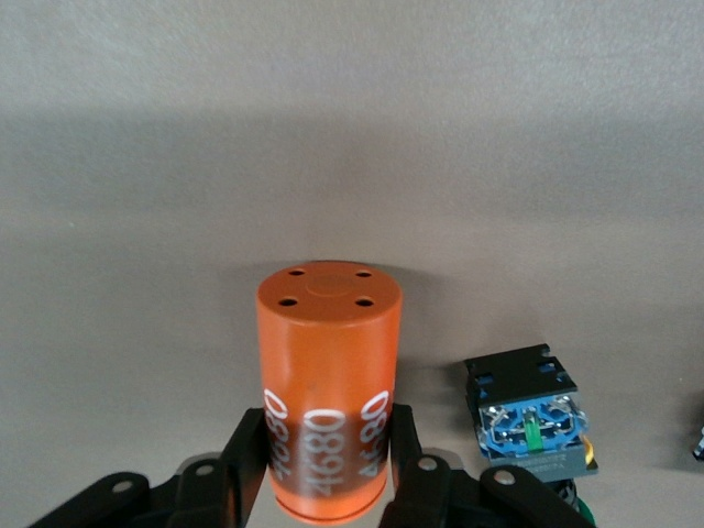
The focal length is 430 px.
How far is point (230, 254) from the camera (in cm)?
15.2
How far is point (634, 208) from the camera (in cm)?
13.9
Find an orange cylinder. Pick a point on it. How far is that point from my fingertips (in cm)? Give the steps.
Where the fingertips would meet: pixel (328, 429), depth ~ 16.4 cm
Orange cylinder: pixel (328, 316), depth ~ 11.9 cm
Ahead = object depth - fingertip depth = 11.9 - 16.4 = -4.5 cm
Right of the fingertips ~ 0.3 cm
Down from the fingertips ~ -4.9 cm
Total distance = sqrt(ahead**2 + right**2 + down**2) = sqrt((-4.5)**2 + 0.3**2 + (-4.9)**2) = 6.7 cm
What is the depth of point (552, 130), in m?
0.131
